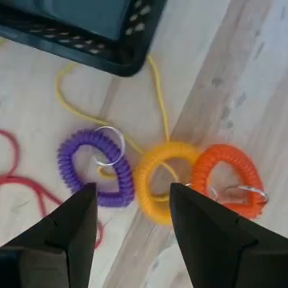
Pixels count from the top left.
1. Along the gripper's forward direction, how far do the fingertips have left to the orange coil at (x=226, y=179)?
Close to 50 mm.
2. What's the straight-line gap from fingertip to the purple coil at (x=95, y=168)?
The purple coil at (x=95, y=168) is 68 mm away.
3. what sideways move puts the gripper in line with the orange coil at (x=226, y=179)?
64 mm right or so.
